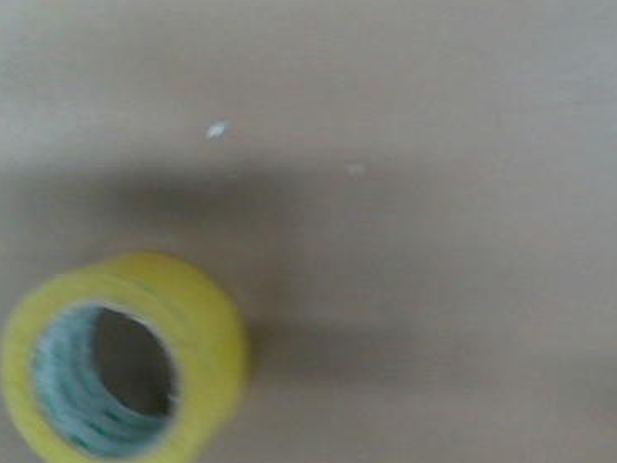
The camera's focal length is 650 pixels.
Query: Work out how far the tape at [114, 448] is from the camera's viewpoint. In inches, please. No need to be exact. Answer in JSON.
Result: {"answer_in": 12}
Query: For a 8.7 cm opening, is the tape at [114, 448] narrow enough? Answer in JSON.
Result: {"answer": false}
